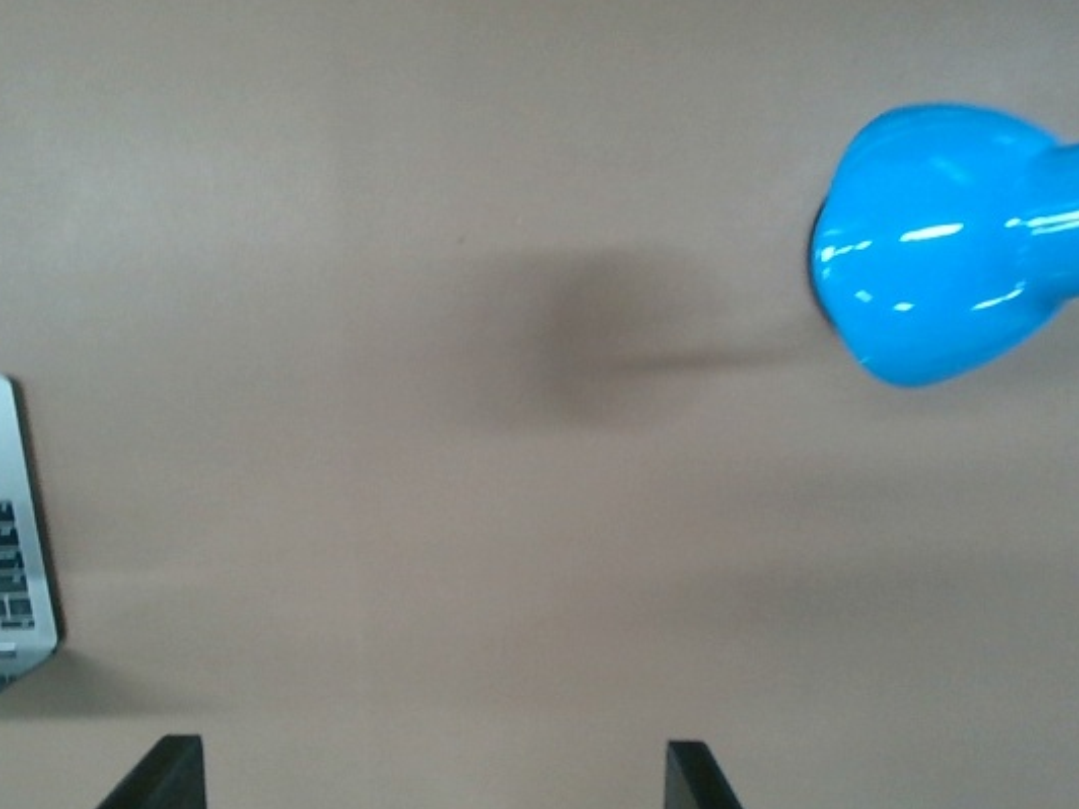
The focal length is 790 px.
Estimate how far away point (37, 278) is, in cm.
54.9
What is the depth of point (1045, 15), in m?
0.511
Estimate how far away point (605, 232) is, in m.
0.542
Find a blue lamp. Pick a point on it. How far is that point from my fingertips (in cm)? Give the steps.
Where the fingertips would meet: pixel (442, 757), depth ≈ 16.4 cm
Blue lamp: pixel (964, 224), depth ≈ 28.9 cm
Forward = object depth − fingertip depth = 28.9 − 16.4 = 12.5 cm
Right of the fingertips ≈ 18.6 cm
Down from the fingertips ≈ -15.2 cm
Distance = √(forward² + right² + down²) = √(12.5² + 18.6² + (-15.2)²) = 27.1 cm
